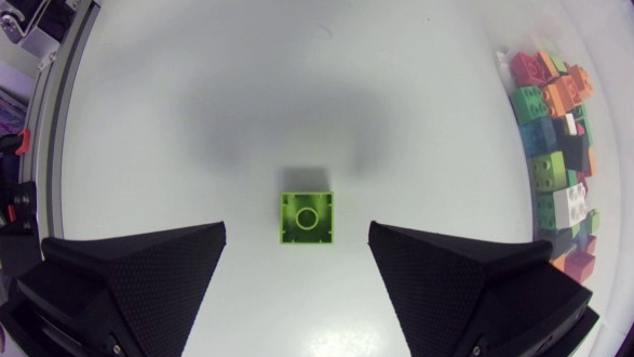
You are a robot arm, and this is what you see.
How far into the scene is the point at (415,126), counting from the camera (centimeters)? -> 17.1 cm
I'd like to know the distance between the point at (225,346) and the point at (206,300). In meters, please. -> 0.044 m
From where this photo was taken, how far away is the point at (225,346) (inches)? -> 6.0 in
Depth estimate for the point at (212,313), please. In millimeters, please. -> 157 mm
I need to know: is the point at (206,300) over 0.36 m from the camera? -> No
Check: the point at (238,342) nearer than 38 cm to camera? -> Yes
